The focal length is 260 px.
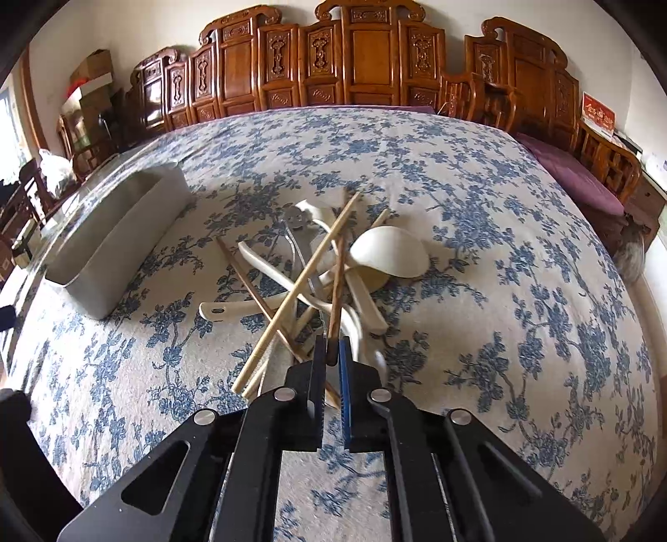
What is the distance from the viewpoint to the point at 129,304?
18.3 cm

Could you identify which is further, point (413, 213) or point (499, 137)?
point (499, 137)

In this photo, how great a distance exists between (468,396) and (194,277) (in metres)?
0.222

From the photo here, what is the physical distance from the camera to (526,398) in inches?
4.50

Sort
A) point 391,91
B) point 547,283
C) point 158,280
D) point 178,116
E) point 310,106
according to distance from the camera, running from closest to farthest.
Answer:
point 547,283
point 158,280
point 391,91
point 310,106
point 178,116

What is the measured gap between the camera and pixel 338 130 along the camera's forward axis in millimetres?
410

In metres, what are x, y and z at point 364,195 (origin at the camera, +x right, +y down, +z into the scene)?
(0.034, -0.089, 0.255)

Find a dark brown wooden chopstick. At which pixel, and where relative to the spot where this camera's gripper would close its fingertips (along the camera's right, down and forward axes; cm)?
(337,287), offset (0.2, -3.3, 2.9)

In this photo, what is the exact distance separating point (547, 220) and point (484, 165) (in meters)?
0.136

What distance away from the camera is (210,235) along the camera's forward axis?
233 millimetres

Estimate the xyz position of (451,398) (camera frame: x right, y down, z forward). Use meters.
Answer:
(0.068, 0.067, 0.125)

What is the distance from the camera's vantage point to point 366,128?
0.413m

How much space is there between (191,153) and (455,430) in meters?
0.580

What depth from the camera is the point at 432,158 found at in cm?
31.9

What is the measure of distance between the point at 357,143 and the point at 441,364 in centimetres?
34.4

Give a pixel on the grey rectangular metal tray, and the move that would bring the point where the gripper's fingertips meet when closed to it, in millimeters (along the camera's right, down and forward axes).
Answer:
(112, 246), offset (-204, -69, 42)

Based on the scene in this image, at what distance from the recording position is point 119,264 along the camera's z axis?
0.599 feet

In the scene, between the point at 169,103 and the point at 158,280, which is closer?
the point at 158,280

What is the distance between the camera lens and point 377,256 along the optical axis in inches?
6.69
